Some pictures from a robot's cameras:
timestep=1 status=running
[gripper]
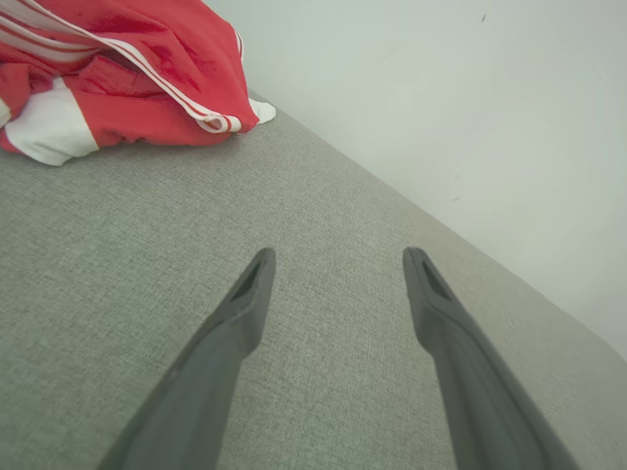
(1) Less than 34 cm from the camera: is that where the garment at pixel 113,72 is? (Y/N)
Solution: Y
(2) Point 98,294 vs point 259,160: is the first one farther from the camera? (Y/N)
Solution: N
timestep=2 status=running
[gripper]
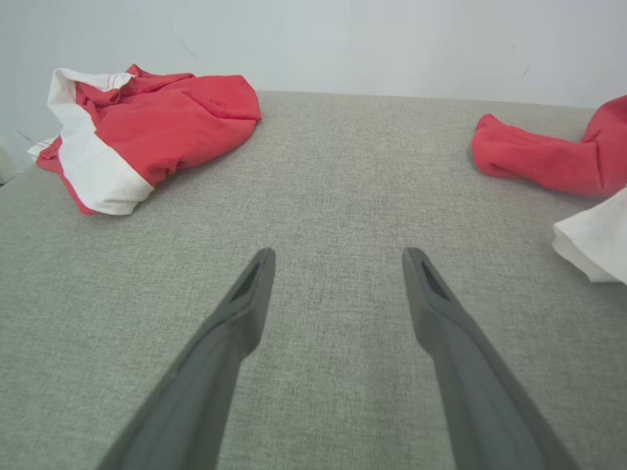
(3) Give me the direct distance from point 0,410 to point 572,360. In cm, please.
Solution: 27.5 cm
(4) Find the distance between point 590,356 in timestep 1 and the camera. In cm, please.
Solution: 42.1 cm
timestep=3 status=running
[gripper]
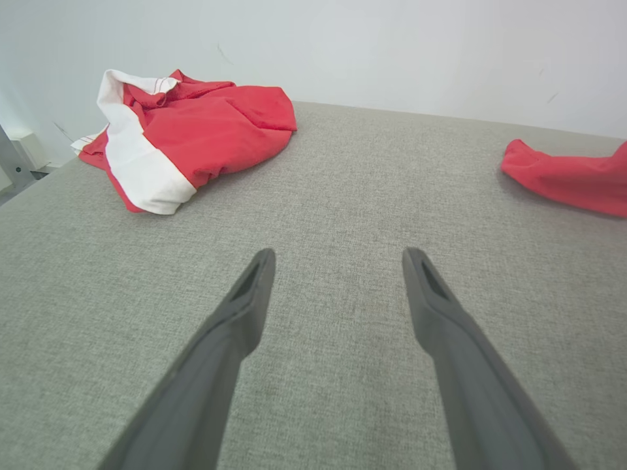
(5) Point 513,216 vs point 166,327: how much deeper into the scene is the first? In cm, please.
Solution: 4.6 cm
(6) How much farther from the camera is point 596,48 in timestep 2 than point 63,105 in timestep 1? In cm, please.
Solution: 28.7 cm
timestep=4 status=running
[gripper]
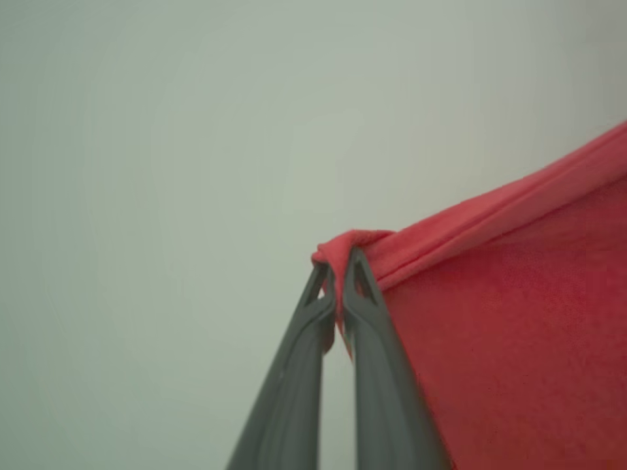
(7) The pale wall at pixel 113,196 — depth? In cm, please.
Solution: 42.4 cm
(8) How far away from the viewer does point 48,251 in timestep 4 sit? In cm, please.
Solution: 41.2 cm
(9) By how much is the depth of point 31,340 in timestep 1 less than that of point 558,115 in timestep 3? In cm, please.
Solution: 39.4 cm
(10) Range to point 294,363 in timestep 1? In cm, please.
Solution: 18.5 cm
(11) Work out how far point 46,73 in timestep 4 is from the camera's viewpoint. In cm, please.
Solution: 41.7 cm
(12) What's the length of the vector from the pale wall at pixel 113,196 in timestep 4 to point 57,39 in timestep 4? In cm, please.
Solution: 21.7 cm
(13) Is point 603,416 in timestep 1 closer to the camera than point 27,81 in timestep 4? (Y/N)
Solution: Y
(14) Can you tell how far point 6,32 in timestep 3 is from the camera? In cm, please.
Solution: 68.3 cm
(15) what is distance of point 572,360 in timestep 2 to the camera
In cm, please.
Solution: 13.9 cm
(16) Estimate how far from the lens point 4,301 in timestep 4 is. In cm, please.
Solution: 40.6 cm
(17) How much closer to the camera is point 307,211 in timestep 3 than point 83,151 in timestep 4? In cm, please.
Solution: 18.1 cm
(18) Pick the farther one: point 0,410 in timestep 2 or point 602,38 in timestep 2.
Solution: point 602,38 in timestep 2
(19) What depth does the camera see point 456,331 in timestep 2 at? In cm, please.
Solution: 7.4 cm
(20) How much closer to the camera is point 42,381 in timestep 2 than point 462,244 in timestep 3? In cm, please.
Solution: 5.2 cm
